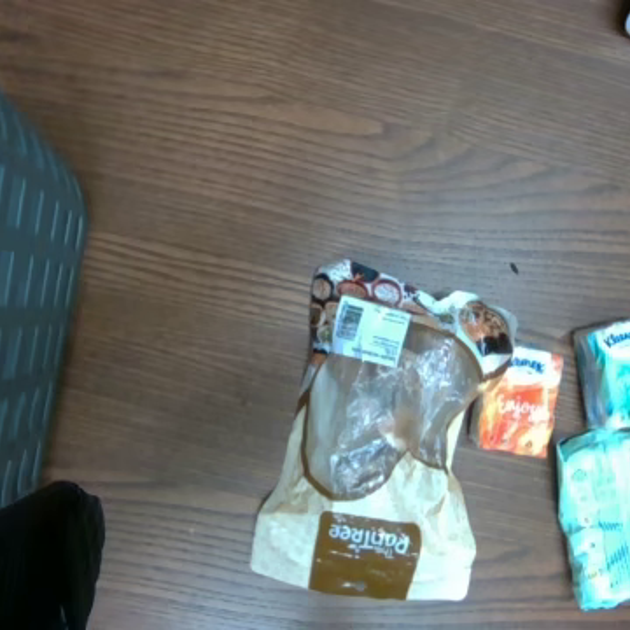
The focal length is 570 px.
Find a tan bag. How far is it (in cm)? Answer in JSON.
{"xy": [361, 527], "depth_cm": 37.5}
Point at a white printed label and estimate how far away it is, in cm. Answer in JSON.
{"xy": [370, 329], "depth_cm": 37.7}
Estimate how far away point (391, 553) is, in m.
0.378
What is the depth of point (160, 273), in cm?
39.9
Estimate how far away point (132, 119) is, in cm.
39.8
